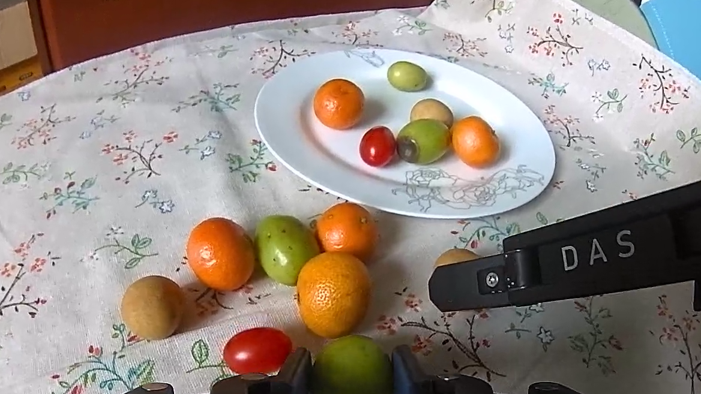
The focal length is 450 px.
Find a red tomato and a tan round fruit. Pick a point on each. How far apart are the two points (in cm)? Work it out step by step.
Red tomato: pixel (379, 144), depth ≈ 24.9 cm
Tan round fruit: pixel (152, 304), depth ≈ 16.2 cm
Gap in the image plane ≈ 12.3 cm
Depth gap = 24.9 - 16.2 = 8.7 cm
Straight-line distance = sqrt(gap in the image plane^2 + depth gap^2) = sqrt(12.3^2 + 8.7^2) = 15.1 cm
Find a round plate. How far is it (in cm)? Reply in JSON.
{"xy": [322, 155], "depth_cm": 25.6}
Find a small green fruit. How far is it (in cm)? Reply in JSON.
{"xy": [422, 139], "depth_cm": 25.0}
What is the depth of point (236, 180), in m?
0.244
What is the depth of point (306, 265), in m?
0.176
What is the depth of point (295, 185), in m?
0.251
